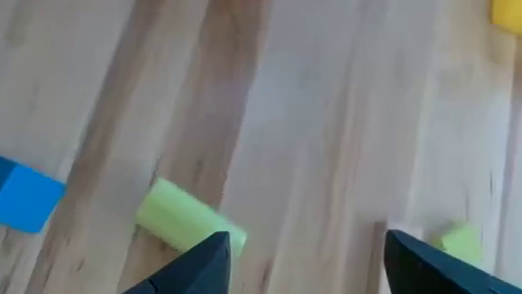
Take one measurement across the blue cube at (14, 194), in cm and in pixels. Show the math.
Real size ≈ 3.0 cm
Edges: (1, 223), (27, 167)
Size in pixels = √((27 - 1)² + (223 - 167)²) = 62 px
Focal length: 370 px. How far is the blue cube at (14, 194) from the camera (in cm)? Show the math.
Depth = focal length · real size / size in pixels = 370 · 3.0 / 62 = 17.9 cm
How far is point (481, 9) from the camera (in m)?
0.323
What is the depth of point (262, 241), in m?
0.237
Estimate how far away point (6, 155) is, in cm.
20.1
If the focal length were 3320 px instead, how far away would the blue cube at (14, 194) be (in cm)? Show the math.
Depth = focal length · real size / size in pixels = 3320 · 3.0 / 62 = 160.6 cm
